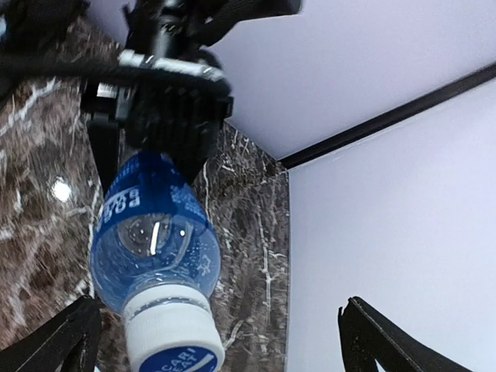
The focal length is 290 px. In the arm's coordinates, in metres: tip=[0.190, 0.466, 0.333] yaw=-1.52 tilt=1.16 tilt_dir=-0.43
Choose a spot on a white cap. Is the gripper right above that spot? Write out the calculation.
White cap: pixel (179, 322)
Where the gripper would land: (37, 298)
Gap right in the image: about -0.025 m (measured parallel to the ground, though from here the point appears right of the landing spot)
Gap up in the image: about -0.002 m
Image right, in the arm's axes = (cos(yaw), sin(yaw)) = (cos(-1.52), sin(-1.52)) = (0.051, -0.999)
Image up, in the arm's axes = (-sin(yaw), cos(yaw)) = (0.999, 0.051)
Move = gap right * image right + gap up * image up = -0.025 * (0.051, -0.999) + (-0.002) * (0.999, 0.051) = (-0.003, 0.025) m
Target = tip + move = (0.190, 0.466) + (-0.003, 0.025) = (0.187, 0.491) m
Length of the move = sqrt((-0.003)^2 + 0.025^2) = 0.025 m
Lined up (within 0.02 m)? 0.025 >= 0.02, so no
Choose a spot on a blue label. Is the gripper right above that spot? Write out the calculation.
Blue label: pixel (182, 359)
Where the gripper would land: (37, 298)
Gap right in the image: about -0.024 m (measured parallel to the ground, though from here the point appears right of the landing spot)
Gap up in the image: about -0.013 m
Image right, in the arm's axes = (cos(yaw), sin(yaw)) = (cos(-1.52), sin(-1.52)) = (0.051, -0.999)
Image up, in the arm's axes = (-sin(yaw), cos(yaw)) = (0.999, 0.051)
Move = gap right * image right + gap up * image up = -0.024 * (0.051, -0.999) + (-0.013) * (0.999, 0.051) = (-0.014, 0.023) m
Target = tip + move = (0.190, 0.466) + (-0.014, 0.023) = (0.176, 0.489) m
Length of the move = sqrt((-0.014)^2 + 0.023^2) = 0.027 m
Lined up (within 0.02 m)? 0.027 >= 0.02, so no
